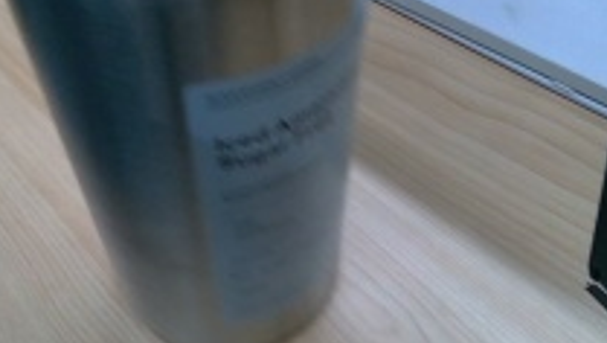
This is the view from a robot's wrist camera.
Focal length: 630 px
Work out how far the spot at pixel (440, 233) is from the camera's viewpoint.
26.2 cm
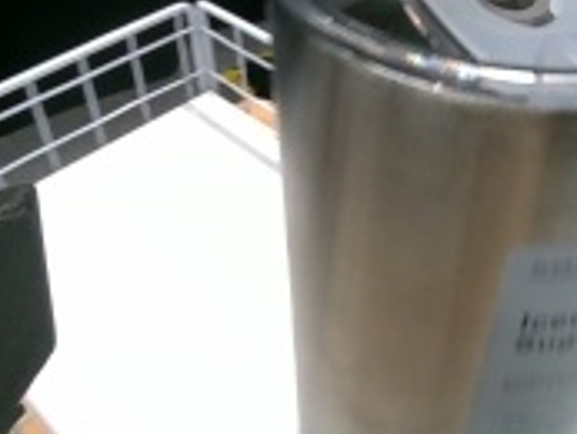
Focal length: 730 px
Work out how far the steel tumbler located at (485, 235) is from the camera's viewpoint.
11.2 cm
